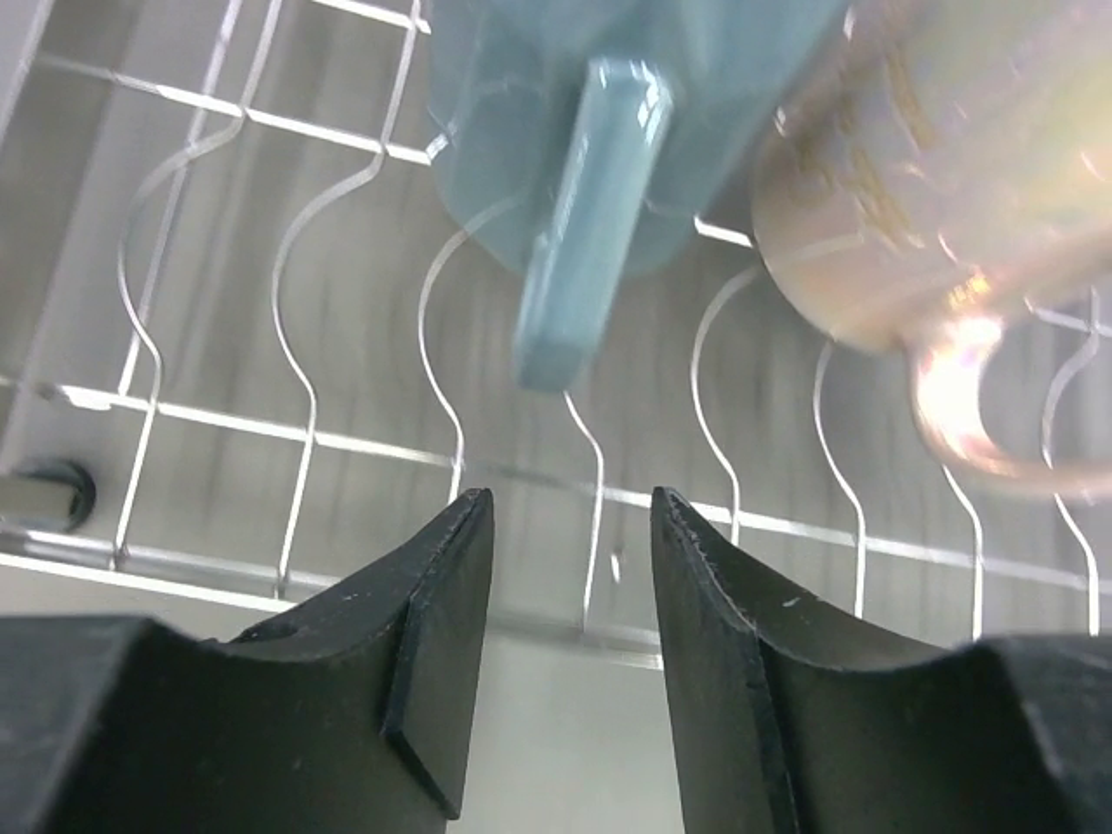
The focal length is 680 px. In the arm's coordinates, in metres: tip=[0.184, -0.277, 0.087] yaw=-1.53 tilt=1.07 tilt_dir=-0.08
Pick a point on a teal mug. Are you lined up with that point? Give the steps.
Teal mug: pixel (584, 105)
Spot straight below the gripper: (522, 518)
Gap right in the picture: about -0.007 m (measured in the arm's xy plane; from this camera angle, the point appears right of the landing spot)
Gap up in the picture: about 0.062 m
Picture right, in the arm's axes = (cos(yaw), sin(yaw)) = (cos(-1.53), sin(-1.53)) = (0.041, -0.999)
Picture up, in the arm's axes = (-sin(yaw), cos(yaw)) = (0.999, 0.041)
Move = gap right * picture right + gap up * picture up = -0.007 * (0.041, -0.999) + 0.062 * (0.999, 0.041) = (0.062, 0.010) m
Goal = tip + move = (0.184, -0.277) + (0.062, 0.010) = (0.246, -0.267) m
Distance to move = sqrt(0.062^2 + 0.010^2) = 0.063 m
Lined up (within 0.02 m)? 0.063 >= 0.02, so no
